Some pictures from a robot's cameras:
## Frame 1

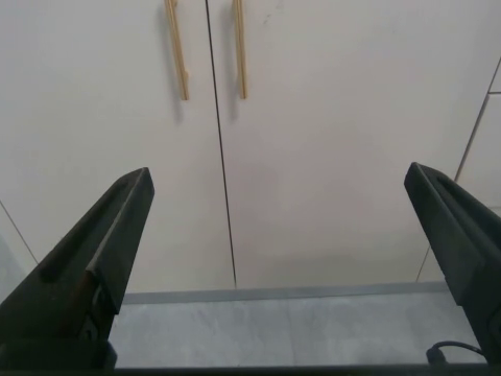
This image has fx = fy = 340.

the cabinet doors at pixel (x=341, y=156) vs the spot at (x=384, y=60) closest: the spot at (x=384, y=60)
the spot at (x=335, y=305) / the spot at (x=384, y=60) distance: 58.8 cm
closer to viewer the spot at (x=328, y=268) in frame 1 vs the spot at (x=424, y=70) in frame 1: the spot at (x=424, y=70) in frame 1
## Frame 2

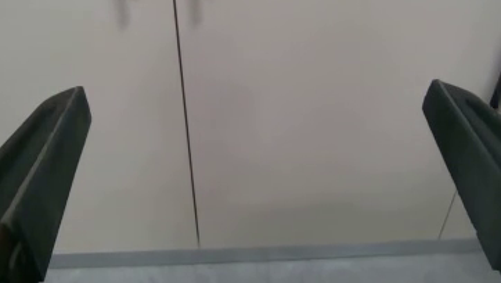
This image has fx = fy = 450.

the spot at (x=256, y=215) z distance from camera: 72.5 cm
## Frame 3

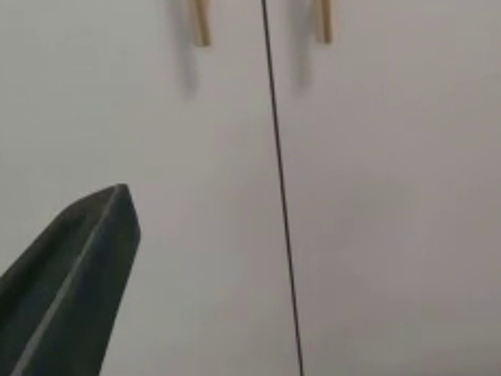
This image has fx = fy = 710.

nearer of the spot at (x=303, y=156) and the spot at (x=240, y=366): the spot at (x=303, y=156)
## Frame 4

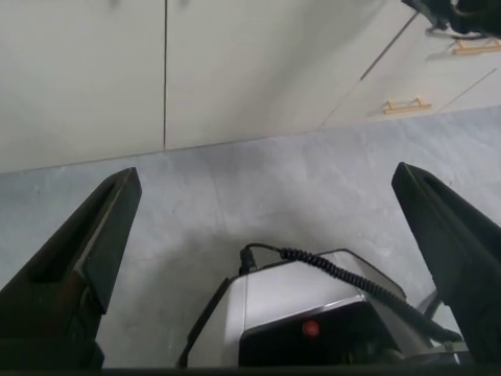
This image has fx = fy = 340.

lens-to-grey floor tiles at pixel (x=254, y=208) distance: 91.0 cm
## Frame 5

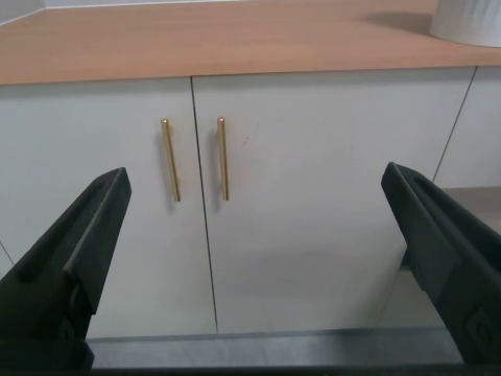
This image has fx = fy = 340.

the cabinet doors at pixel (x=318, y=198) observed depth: 61.8 cm
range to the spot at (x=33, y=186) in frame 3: 59.6 cm
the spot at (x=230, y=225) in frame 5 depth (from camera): 64.0 cm
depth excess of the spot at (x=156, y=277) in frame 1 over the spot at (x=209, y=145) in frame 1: 18.4 cm
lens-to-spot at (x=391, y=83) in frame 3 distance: 51.7 cm
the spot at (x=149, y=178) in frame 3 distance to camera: 58.2 cm
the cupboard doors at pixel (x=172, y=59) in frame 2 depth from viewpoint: 53.8 cm
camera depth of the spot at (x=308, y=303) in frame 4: 61.1 cm
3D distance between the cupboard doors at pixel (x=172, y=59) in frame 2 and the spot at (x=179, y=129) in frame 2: 10.8 cm
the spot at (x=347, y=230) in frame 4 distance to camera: 96.2 cm
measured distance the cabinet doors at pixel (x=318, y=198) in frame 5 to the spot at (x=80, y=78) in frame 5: 42.4 cm
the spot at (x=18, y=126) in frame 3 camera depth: 56.8 cm
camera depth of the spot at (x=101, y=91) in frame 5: 47.0 cm
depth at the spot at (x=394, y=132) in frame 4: 113.6 cm
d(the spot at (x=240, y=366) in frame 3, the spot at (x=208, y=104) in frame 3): 28.1 cm
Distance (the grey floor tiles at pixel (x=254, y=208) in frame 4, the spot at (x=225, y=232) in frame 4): 10.2 cm
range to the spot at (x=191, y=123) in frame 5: 50.9 cm
